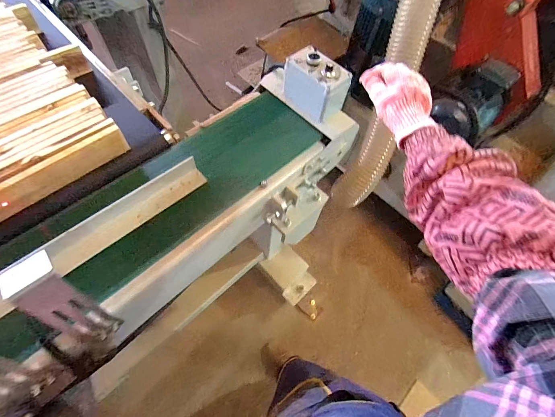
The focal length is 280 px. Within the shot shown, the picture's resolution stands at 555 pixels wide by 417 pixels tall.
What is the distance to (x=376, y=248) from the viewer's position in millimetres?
1453

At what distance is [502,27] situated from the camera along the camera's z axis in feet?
3.12

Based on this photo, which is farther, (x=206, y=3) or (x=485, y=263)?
(x=206, y=3)

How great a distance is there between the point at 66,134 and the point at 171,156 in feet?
0.58

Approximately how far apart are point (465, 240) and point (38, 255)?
504 mm

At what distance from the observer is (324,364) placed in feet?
4.00

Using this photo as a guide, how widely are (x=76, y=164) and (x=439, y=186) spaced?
560mm

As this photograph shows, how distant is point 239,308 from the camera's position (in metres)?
1.22

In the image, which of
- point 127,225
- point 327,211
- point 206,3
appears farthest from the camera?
point 206,3

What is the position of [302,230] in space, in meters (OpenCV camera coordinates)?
(0.070, 0.063, 0.784)

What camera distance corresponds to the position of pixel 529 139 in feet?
3.85

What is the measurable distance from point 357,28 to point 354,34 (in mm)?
26

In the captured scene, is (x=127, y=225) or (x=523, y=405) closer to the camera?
(x=523, y=405)

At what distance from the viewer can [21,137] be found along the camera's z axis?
48.0 cm

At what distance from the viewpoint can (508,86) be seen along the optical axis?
3.340 feet

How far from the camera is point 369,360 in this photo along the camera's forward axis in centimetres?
124.5

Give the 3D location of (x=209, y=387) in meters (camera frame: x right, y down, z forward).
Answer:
(-0.277, 0.728, 1.131)

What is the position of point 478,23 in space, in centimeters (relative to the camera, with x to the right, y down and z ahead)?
(71.0, -65.2, 97.7)

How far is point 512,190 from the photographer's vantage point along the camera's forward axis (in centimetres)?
28.8

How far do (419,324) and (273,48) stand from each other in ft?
4.90

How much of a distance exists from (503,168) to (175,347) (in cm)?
125.6

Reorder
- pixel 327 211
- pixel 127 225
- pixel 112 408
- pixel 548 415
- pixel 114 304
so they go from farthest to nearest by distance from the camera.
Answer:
pixel 327 211 > pixel 112 408 > pixel 127 225 > pixel 114 304 > pixel 548 415

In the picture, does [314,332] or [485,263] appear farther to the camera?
[314,332]
